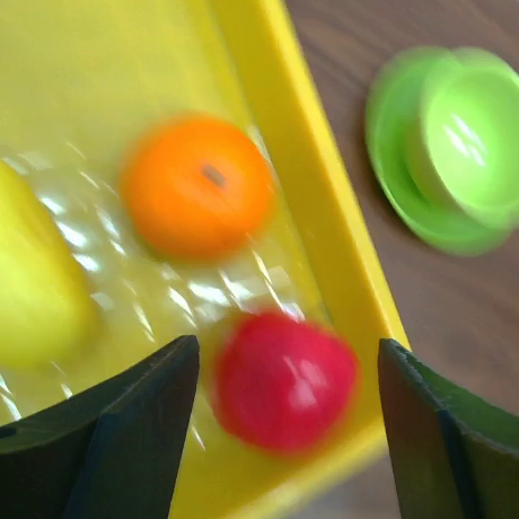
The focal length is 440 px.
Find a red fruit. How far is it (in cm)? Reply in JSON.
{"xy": [282, 381], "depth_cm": 20.8}
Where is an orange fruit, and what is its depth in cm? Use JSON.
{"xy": [198, 186], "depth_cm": 21.1}
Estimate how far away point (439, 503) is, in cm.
8.1
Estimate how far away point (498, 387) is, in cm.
36.2
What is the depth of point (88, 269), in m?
0.242
